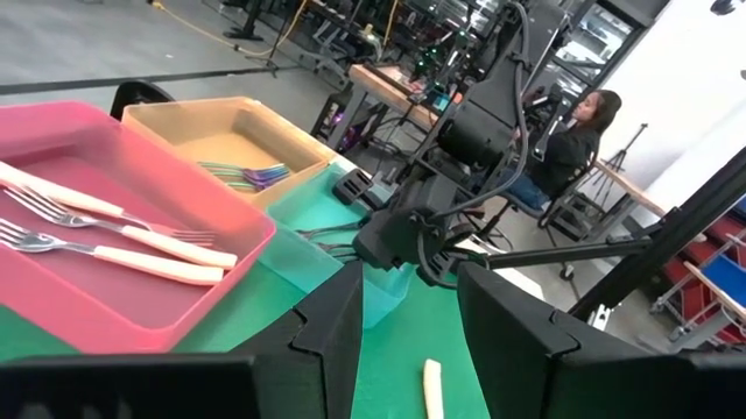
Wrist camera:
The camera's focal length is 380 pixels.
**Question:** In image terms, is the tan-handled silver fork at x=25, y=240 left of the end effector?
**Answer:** Yes.

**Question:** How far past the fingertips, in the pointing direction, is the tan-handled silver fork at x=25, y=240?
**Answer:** About 186 millimetres along the axis.

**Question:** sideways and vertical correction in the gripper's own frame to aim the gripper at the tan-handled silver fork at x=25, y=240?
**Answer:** Go 303 millimetres left and 72 millimetres down.

